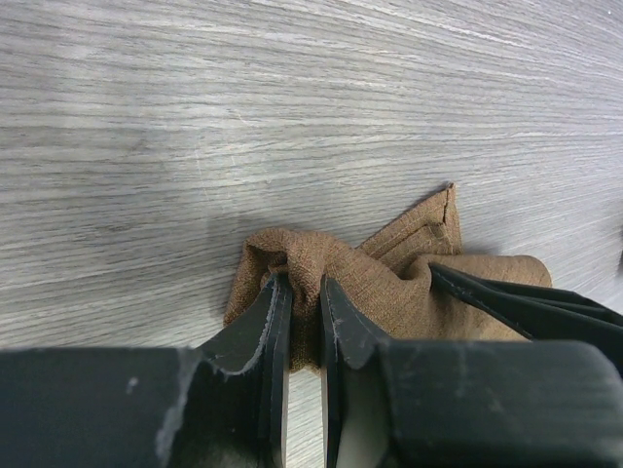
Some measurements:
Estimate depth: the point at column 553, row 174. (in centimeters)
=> Approx. 29.4 cm
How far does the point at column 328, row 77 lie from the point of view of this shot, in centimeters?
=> Approx. 15.4 cm
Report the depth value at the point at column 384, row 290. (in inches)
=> Approx. 6.6 in
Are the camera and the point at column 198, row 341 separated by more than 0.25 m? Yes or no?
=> No
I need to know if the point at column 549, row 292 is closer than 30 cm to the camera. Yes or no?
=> Yes
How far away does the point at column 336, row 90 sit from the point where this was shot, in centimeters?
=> Approx. 15.8 cm
